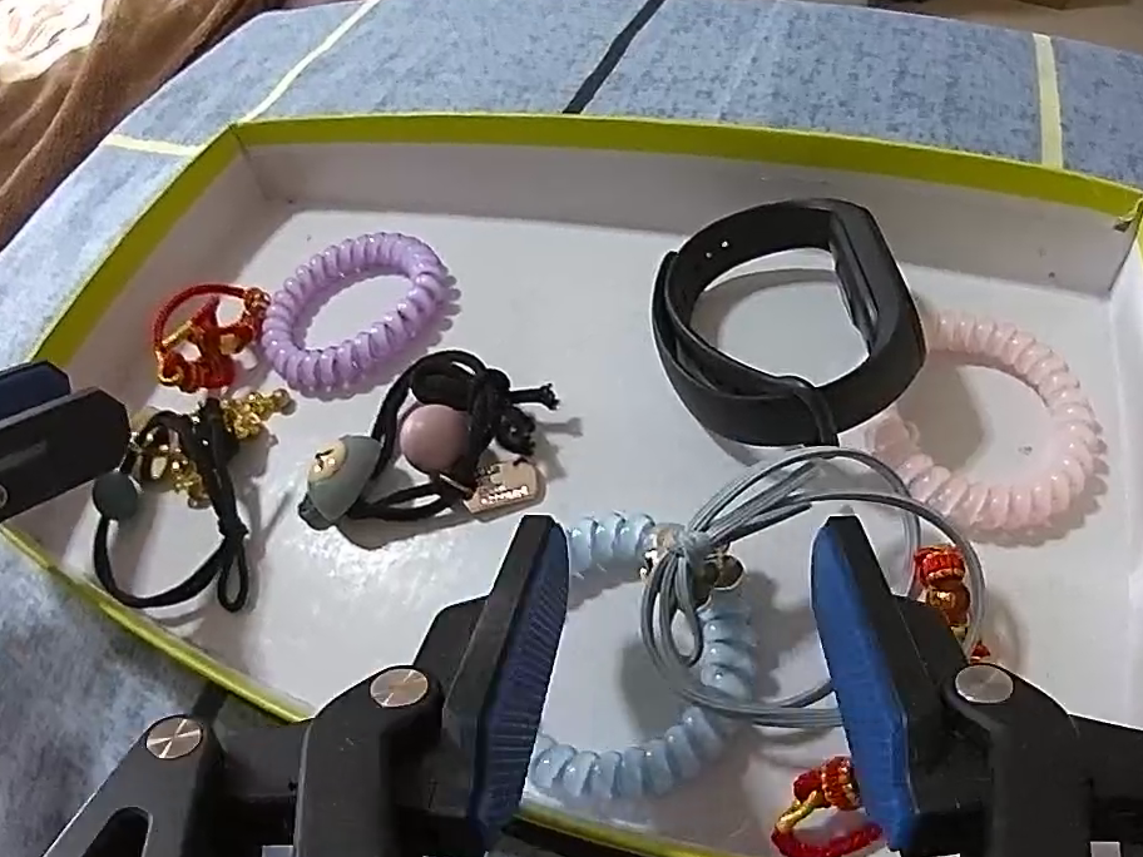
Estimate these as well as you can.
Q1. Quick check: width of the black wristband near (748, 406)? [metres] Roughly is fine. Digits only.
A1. 0.05

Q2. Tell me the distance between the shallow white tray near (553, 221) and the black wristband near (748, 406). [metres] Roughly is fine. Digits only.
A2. 0.09

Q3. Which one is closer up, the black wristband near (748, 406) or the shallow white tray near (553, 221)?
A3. black wristband

